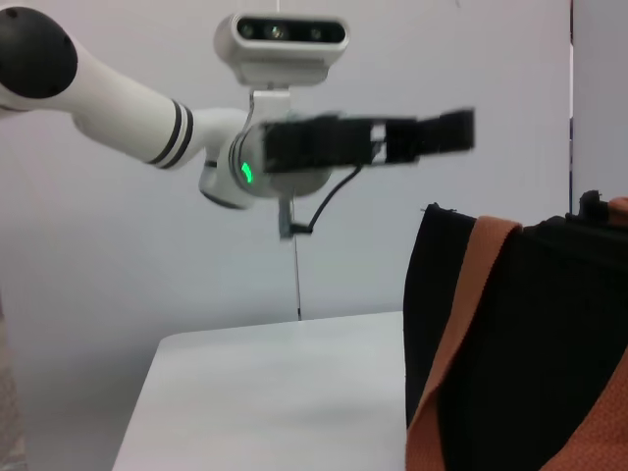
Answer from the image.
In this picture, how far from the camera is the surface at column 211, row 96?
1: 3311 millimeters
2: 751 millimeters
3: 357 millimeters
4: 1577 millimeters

2

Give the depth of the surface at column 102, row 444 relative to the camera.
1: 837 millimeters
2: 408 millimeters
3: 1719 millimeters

1

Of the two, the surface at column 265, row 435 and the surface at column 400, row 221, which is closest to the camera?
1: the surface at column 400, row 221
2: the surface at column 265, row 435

2

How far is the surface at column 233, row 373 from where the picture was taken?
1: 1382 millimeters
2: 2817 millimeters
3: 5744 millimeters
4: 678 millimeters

4

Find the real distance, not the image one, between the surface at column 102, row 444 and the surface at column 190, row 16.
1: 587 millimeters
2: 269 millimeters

1

